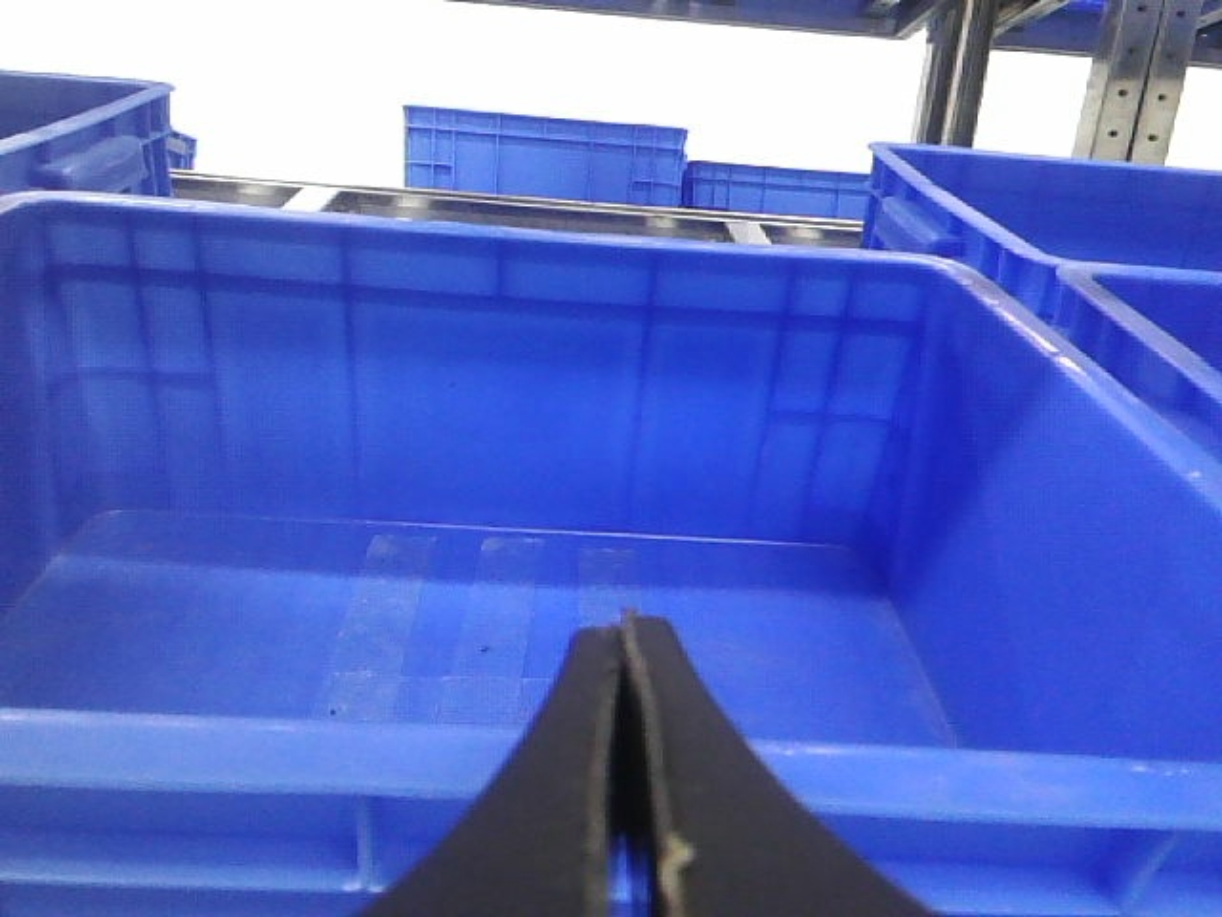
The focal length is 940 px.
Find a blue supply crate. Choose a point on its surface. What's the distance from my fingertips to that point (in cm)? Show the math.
Where the fingertips would meet: at (629, 695), depth ≈ 11.7 cm
Blue supply crate: at (461, 151), depth ≈ 143.3 cm
Forward = object depth − fingertip depth = 143.3 − 11.7 = 131.6 cm
Right of the fingertips ≈ -22.2 cm
Down from the fingertips ≈ -46.5 cm
Distance = √(forward² + right² + down²) = √(131.6² + (-22.2)² + (-46.5)²) = 141.3 cm
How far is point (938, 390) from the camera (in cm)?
42.7
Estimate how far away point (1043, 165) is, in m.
0.750
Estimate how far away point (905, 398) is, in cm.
45.4
